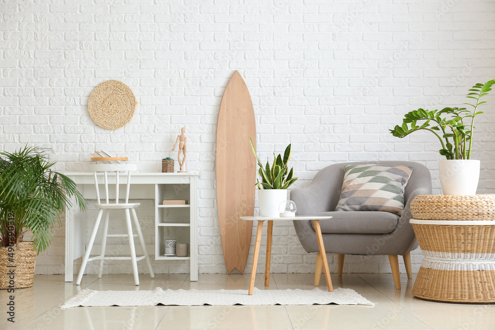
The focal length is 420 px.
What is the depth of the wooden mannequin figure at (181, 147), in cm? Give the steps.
Opposite edges: (182, 127), (181, 172)
Physical size ≈ 31.8 cm
Apparent size = √((182 − 181)² + (172 − 127)²) = 45 px
Depth = focal length × physical size ÷ apparent size = 420 × 31.8 ÷ 45 = 296.8 cm
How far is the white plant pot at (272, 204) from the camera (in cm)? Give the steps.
Opposite edges: (258, 198), (286, 198)
Physical size ≈ 16.0 cm
Apparent size = 286 − 258 = 28 px
Depth = focal length × physical size ÷ apparent size = 420 × 16.0 ÷ 28 = 240.0 cm
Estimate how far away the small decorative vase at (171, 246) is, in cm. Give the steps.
Opposite edges: (170, 239), (170, 256)
Physical size ≈ 11.3 cm
Apparent size = 256 − 239 = 17 px
Depth = focal length × physical size ÷ apparent size = 420 × 11.3 ÷ 17 = 279.2 cm
